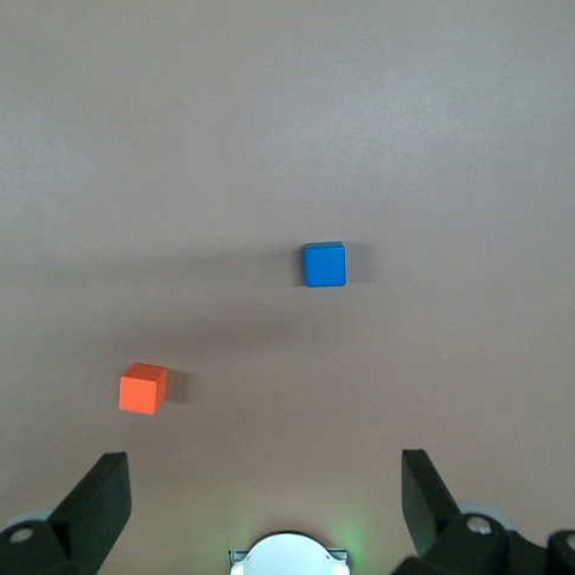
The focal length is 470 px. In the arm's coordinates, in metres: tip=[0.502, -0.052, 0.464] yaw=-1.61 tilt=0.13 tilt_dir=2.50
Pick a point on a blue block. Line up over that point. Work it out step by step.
Blue block: at (326, 256)
Where the gripper would land: (309, 261)
Gap right in the image ≈ 0.021 m
Gap up in the image ≈ 0.006 m
Image right, in the arm's axes = (cos(yaw), sin(yaw)) = (cos(-1.61), sin(-1.61)) = (-0.039, -0.999)
Image up, in the arm's axes = (-sin(yaw), cos(yaw)) = (0.999, -0.039)
Move = gap right · image right + gap up · image up = 0.021 · (-0.039, -0.999) + 0.006 · (0.999, -0.039) = (0.005, -0.021) m
Target = tip + move = (0.502, -0.052) + (0.005, -0.021) = (0.507, -0.073) m
Distance to move = √(0.005² + (-0.021)²) = 0.022 m
Lined up to begin with (within 0.02 m)? 0.022 ≥ 0.02, so no
